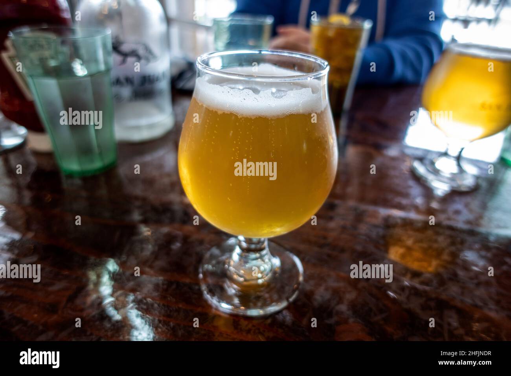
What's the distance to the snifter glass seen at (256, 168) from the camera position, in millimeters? Somewhere near 240 mm.
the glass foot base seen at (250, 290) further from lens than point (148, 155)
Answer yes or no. No.
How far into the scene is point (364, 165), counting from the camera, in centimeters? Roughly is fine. That's 42 cm.
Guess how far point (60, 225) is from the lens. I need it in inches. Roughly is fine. 12 in from the camera.
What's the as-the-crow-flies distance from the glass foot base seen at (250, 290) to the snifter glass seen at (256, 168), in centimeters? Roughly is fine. It's about 9 cm.
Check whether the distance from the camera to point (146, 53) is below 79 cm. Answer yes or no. Yes.
